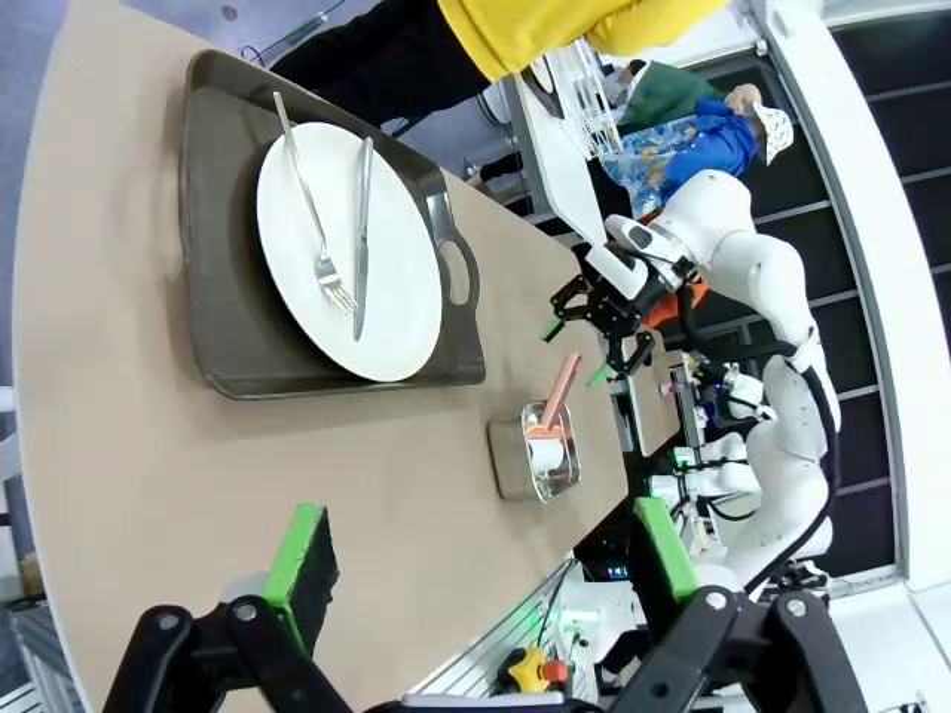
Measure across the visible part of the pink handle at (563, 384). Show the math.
Actual size ~ 10.7 cm
Edges: (545, 427), (576, 354)
Apparent size = sqrt((576 - 545)**2 + (427 - 354)**2) = 79 px
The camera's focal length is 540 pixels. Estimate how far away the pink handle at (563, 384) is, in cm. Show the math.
Depth = focal length * actual size / apparent size = 540 * 10.7 / 79 = 73.1 cm
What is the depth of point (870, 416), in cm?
353.6
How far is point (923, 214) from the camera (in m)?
3.08
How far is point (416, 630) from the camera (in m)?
0.46
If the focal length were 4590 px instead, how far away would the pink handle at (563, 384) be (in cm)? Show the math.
Depth = focal length * actual size / apparent size = 4590 * 10.7 / 79 = 621.7 cm
